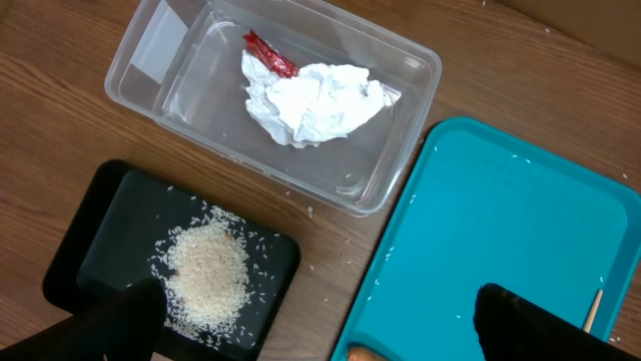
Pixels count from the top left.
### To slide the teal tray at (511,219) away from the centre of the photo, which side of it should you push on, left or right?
left

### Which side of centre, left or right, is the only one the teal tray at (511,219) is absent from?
left

